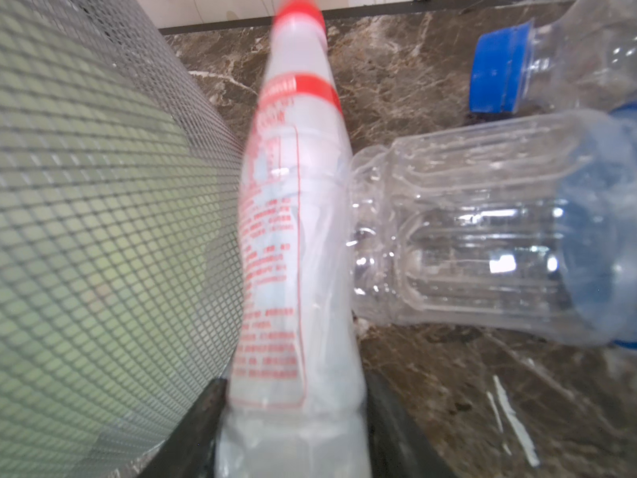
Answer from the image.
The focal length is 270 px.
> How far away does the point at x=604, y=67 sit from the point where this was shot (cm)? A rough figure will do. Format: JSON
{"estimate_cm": 13}
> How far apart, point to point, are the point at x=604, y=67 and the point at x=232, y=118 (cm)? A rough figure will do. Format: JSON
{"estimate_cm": 21}
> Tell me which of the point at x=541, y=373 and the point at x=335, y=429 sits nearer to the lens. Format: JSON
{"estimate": "point at x=335, y=429"}
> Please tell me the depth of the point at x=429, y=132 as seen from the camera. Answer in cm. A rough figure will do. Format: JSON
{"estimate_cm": 15}
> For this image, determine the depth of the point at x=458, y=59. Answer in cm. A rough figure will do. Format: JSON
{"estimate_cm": 16}
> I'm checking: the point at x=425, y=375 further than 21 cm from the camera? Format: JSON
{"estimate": false}
